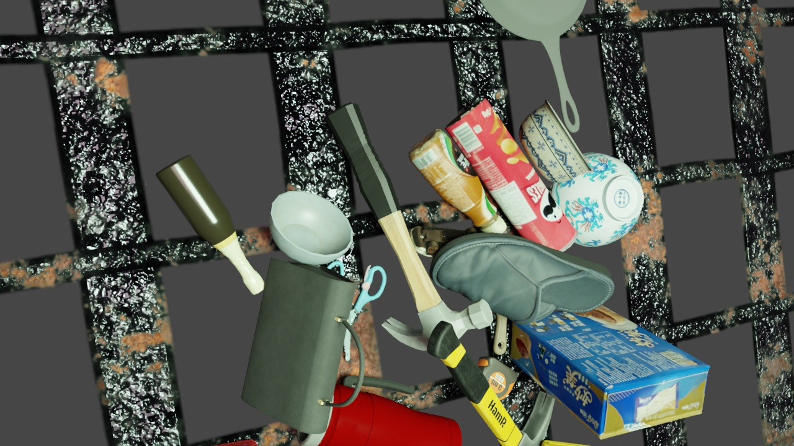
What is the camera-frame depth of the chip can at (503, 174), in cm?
78.6
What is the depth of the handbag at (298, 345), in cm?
63.5
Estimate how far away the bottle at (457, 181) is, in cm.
76.8
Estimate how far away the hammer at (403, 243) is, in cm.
72.2
